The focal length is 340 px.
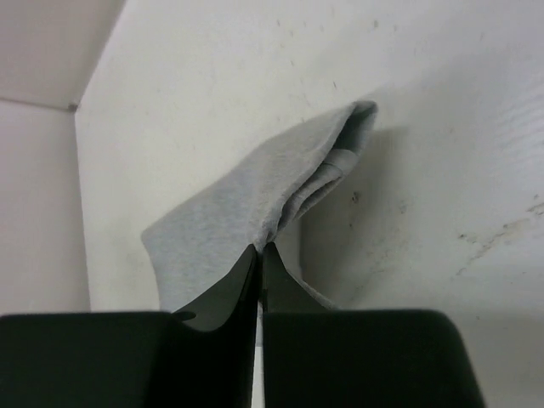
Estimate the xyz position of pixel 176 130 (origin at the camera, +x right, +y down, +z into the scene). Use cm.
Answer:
(-11.8, -9.3, 40.6)

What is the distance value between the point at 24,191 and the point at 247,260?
86.3cm

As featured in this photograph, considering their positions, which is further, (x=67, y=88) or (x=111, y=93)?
(x=67, y=88)

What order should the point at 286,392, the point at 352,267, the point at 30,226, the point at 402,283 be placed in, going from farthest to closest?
1. the point at 30,226
2. the point at 352,267
3. the point at 402,283
4. the point at 286,392

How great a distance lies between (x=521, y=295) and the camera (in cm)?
15.2

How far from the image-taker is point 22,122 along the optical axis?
80.2 centimetres

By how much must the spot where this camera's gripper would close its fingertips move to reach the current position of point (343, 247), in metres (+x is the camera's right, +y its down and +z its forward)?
(0.052, 0.008, 0.076)

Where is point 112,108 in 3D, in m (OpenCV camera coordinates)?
(-0.287, -0.176, 0.592)

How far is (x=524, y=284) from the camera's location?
15.2cm

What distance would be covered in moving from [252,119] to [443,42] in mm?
163

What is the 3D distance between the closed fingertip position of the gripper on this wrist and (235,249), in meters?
0.156

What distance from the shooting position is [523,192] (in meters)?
0.151

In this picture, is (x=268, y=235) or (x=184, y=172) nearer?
(x=268, y=235)

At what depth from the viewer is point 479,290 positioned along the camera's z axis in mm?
165

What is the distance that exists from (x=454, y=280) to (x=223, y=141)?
0.776 feet

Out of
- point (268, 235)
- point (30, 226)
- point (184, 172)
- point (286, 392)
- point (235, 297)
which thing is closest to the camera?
point (286, 392)

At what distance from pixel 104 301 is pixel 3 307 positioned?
23.5 centimetres

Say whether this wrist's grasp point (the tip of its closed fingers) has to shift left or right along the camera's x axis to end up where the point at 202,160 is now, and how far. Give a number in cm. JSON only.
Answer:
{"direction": "left", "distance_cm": 7.1}

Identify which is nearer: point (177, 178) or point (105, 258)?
point (177, 178)

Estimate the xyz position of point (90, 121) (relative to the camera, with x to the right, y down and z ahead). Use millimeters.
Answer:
(-387, -180, 702)

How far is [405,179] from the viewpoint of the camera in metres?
0.192

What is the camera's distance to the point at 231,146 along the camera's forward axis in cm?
32.0

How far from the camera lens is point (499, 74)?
0.157 m

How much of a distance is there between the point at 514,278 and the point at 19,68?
2.877 feet

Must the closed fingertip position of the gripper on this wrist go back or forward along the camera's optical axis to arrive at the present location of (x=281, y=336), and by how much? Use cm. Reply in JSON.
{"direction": "back", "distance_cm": 11.7}

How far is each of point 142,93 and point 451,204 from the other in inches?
17.85

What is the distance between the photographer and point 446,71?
0.174 m
